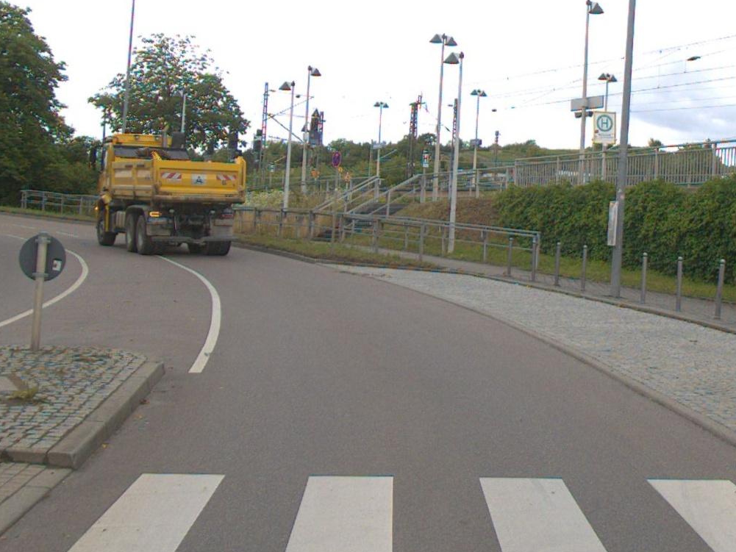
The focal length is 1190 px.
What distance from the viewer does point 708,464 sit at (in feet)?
24.2

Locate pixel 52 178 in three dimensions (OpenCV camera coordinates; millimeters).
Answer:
(-18228, -5434, 71819)

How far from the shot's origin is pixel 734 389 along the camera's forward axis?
10387 mm

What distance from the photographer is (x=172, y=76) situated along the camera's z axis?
60.1 m

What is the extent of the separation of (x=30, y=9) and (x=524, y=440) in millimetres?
69397

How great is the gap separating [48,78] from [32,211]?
41.8ft

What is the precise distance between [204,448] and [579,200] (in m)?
28.9

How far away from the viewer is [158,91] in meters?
61.8

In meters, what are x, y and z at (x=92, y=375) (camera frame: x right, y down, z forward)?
(-2.27, 0.79, 10.31)

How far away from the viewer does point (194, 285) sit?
2318cm

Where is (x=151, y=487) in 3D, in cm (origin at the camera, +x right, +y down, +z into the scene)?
(-121, 113, 697)

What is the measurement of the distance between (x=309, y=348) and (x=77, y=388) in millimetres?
4312

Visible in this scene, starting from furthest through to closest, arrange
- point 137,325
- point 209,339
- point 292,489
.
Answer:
point 137,325 → point 209,339 → point 292,489

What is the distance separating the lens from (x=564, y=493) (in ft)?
22.0

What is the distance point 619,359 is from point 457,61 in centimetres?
2489

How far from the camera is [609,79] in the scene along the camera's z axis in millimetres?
63424

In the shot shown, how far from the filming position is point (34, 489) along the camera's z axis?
22.5 feet

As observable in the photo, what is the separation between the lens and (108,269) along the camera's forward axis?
2787cm

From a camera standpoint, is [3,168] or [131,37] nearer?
[131,37]

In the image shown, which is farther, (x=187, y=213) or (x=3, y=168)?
(x=3, y=168)

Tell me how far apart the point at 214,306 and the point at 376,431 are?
10.3 m

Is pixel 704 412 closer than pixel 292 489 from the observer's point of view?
No

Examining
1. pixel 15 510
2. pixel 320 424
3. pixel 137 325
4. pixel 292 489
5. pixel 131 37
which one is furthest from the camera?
pixel 131 37
